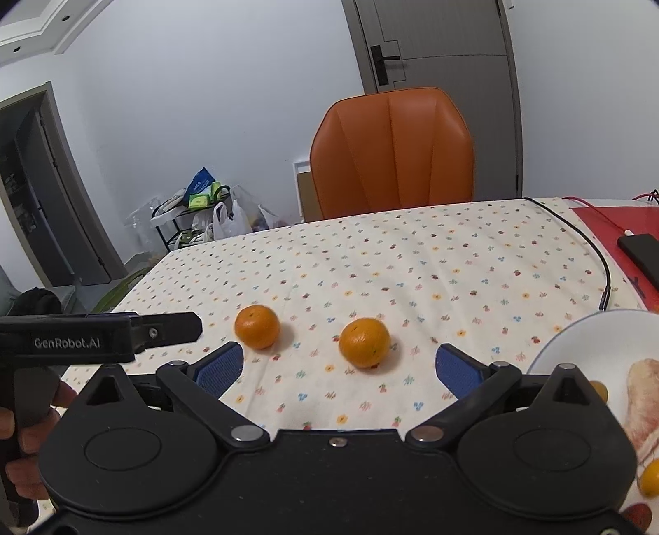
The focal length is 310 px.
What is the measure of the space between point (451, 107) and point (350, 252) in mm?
624

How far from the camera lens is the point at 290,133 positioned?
172.1 centimetres

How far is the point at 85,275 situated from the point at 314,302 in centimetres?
341.2

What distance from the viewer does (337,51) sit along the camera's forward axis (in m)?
1.394

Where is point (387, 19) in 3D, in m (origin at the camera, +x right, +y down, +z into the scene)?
(0.263, -1.361, 1.225)

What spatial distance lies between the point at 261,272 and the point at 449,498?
1.257 feet

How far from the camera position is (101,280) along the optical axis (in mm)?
2448

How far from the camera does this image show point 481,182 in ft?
5.608

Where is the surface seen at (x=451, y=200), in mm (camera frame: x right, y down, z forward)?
(316, -199, 805)

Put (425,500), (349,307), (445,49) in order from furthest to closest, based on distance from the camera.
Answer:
(445,49), (349,307), (425,500)

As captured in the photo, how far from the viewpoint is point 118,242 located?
92.68 inches

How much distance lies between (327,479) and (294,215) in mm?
2046

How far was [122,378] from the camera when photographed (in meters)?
0.069

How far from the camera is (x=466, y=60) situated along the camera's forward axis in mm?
1288

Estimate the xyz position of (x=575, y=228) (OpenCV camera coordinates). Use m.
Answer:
(0.301, -0.055, 0.302)

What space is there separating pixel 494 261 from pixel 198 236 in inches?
71.29

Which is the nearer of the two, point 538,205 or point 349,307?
point 349,307

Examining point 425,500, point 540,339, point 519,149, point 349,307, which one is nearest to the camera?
point 425,500

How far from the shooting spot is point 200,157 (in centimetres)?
186.7

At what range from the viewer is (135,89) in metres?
1.575

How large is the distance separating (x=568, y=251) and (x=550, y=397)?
1.031 ft

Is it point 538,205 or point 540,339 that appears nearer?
point 540,339

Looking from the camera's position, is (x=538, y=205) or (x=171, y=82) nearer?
(x=538, y=205)
